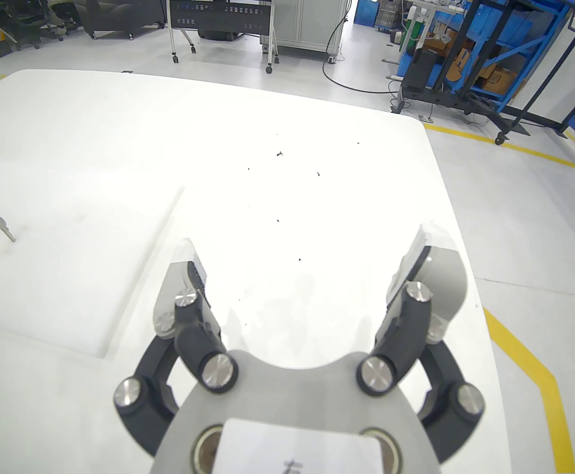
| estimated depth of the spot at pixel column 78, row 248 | 208 millimetres |
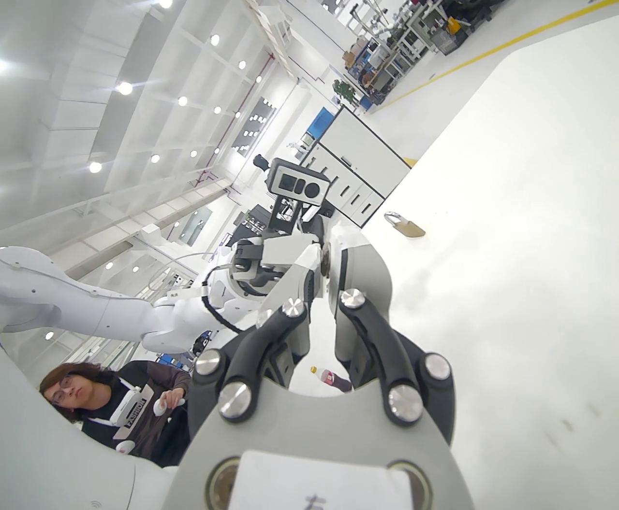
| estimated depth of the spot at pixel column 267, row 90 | 5587 millimetres |
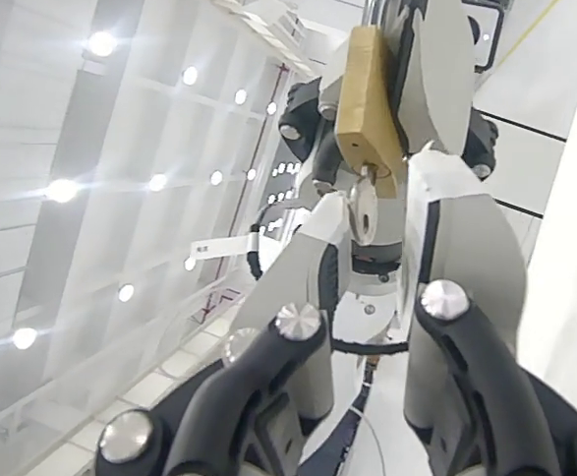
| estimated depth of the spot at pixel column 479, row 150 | 172 millimetres |
